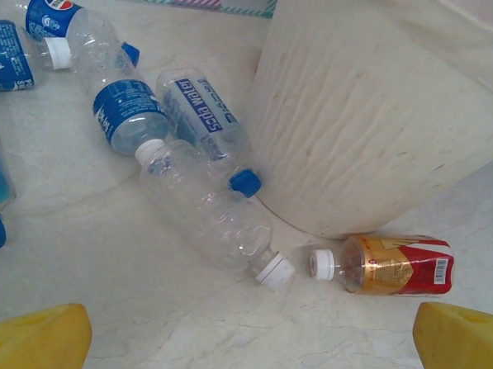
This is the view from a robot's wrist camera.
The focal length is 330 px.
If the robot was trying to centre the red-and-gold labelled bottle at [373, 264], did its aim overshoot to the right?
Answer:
No
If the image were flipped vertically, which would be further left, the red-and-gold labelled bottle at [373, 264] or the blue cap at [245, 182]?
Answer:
The blue cap
